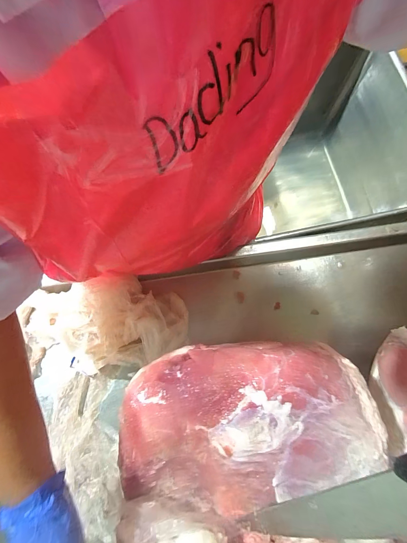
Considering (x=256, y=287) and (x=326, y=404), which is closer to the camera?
(x=326, y=404)

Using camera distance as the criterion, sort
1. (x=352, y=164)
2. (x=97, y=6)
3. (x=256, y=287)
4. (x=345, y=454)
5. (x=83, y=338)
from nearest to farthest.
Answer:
(x=97, y=6)
(x=345, y=454)
(x=83, y=338)
(x=256, y=287)
(x=352, y=164)

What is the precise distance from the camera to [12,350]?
0.25m

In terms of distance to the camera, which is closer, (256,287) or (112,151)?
(112,151)

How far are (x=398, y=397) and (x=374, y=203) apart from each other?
0.96m

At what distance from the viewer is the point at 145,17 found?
0.10m

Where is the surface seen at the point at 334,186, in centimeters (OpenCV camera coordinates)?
(62.1, -40.4, 120.7)

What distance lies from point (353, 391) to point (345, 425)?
0.127 ft

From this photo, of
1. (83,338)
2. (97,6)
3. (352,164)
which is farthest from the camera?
(352,164)

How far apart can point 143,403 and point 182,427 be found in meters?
0.05

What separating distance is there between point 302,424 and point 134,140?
29.7 centimetres

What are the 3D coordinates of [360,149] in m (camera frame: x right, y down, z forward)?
(0.697, -0.541, 1.131)

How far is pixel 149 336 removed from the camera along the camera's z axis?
1.439 ft

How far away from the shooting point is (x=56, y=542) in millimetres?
209

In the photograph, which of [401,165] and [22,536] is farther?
[401,165]

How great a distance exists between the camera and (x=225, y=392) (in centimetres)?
28.8

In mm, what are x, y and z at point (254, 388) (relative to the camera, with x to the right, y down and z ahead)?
(57, 130, 284)

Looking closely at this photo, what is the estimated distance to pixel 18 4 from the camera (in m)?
0.09

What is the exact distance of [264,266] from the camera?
0.52m

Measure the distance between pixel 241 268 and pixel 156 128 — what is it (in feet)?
1.33

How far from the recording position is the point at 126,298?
442 millimetres

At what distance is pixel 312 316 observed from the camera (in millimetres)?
497

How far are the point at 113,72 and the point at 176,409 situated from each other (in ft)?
0.98
